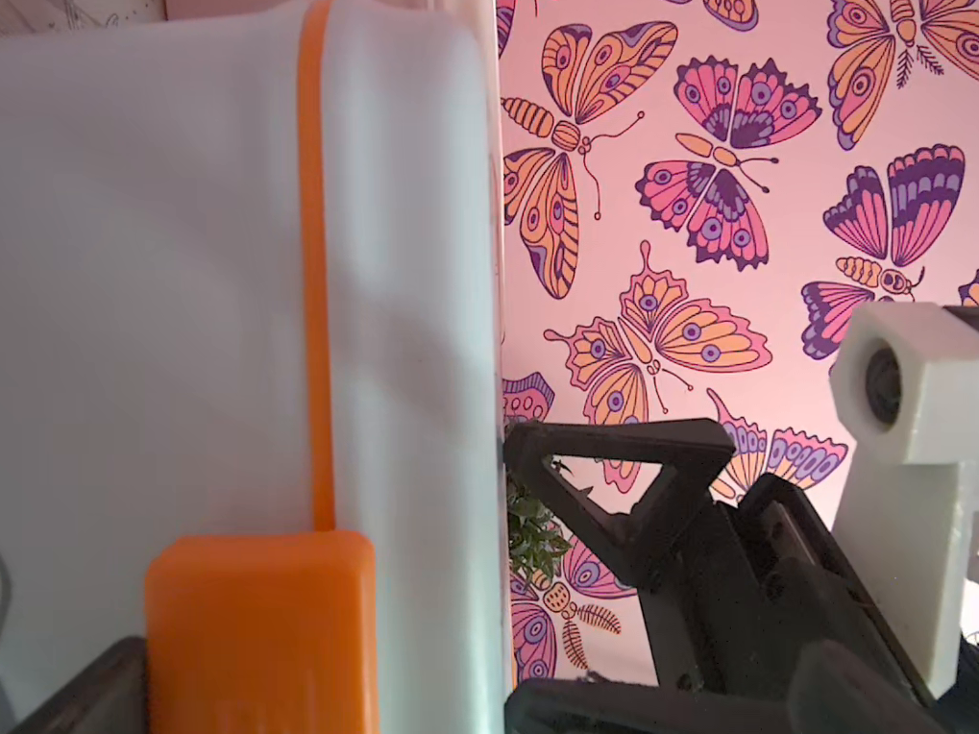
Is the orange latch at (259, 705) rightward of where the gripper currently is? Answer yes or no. No.
